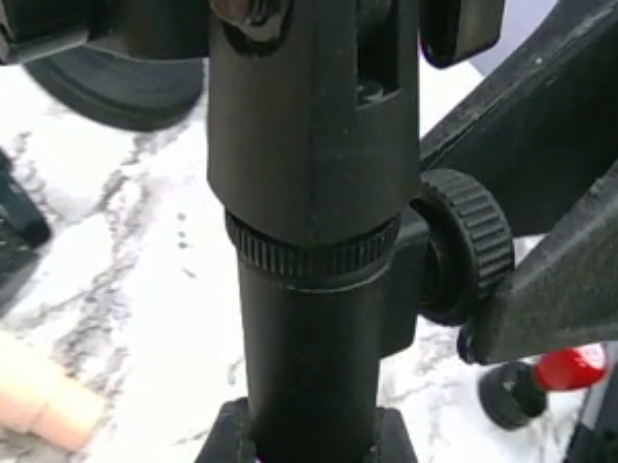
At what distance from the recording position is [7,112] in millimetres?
422

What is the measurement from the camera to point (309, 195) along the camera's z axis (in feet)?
0.285

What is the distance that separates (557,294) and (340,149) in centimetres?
4.7

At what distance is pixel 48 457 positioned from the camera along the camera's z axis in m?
0.331

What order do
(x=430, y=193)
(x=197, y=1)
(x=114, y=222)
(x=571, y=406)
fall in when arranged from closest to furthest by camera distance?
(x=197, y=1) → (x=430, y=193) → (x=114, y=222) → (x=571, y=406)

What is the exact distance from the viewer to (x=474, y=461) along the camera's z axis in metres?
0.459

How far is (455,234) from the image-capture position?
0.106 metres

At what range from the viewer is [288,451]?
0.364ft

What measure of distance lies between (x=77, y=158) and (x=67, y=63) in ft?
0.171

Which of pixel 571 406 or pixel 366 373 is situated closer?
pixel 366 373

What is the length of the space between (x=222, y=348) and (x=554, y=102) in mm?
306

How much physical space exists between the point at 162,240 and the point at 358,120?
13.93 inches

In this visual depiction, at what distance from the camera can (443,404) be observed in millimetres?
472

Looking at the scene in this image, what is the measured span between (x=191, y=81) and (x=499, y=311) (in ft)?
1.312

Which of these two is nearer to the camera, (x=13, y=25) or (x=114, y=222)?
(x=13, y=25)

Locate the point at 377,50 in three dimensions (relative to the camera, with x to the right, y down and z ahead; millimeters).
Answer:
(7, -18, 84)

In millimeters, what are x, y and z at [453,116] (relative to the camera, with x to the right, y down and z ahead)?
(22, -17, 125)

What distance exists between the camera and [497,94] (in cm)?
12.4

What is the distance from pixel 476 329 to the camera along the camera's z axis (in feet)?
0.369

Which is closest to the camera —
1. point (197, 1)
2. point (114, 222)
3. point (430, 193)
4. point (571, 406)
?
point (197, 1)

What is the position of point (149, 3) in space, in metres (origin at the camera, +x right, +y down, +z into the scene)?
(-0.016, -0.023, 0.088)

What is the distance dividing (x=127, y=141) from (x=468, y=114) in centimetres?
35.3

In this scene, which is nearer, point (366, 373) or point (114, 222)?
point (366, 373)
